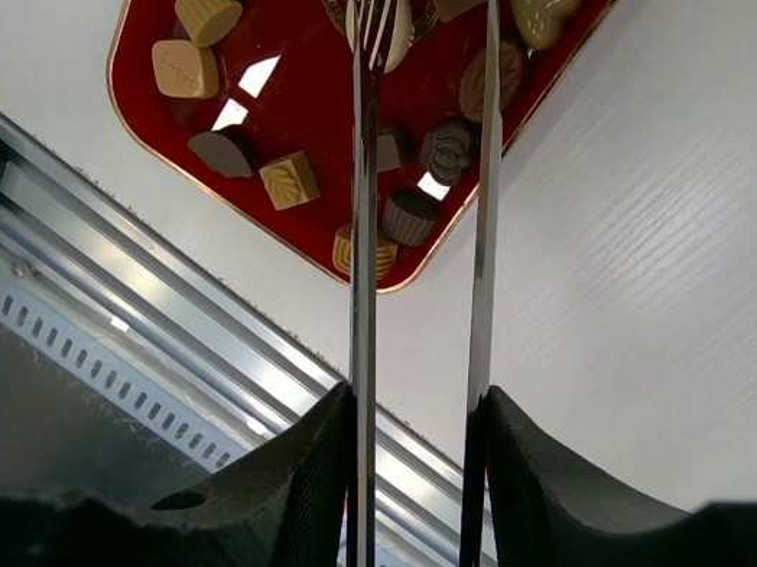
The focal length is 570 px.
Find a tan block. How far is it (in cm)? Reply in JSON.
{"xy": [289, 181], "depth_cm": 25.7}
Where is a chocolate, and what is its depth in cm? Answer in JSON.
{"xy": [412, 212], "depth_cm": 25.0}
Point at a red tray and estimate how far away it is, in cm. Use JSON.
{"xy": [302, 111], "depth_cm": 25.6}
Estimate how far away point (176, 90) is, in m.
0.253
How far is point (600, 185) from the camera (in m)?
0.247
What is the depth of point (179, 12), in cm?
23.3
